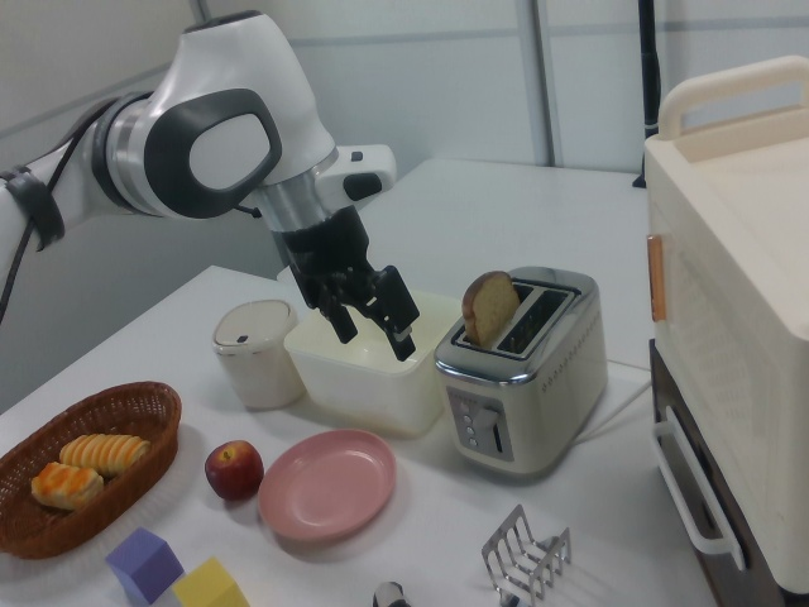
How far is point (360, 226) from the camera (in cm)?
71.6
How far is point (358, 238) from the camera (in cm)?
71.0
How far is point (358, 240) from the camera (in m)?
0.71
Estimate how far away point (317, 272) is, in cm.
70.9
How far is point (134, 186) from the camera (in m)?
0.59
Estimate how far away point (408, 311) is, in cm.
72.4
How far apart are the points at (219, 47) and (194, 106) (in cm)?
5.5
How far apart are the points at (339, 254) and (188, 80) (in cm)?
20.0
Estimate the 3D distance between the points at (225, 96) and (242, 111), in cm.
1.8
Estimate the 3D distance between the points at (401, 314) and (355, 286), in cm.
5.1
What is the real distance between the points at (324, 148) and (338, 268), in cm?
11.1
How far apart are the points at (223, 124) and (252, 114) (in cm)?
2.8
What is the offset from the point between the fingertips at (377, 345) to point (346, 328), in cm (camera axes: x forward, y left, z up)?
2.5, 3.3, 1.8
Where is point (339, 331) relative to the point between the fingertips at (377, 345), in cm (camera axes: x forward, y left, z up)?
1.8, 4.1, 1.4
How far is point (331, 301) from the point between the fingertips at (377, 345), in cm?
6.6
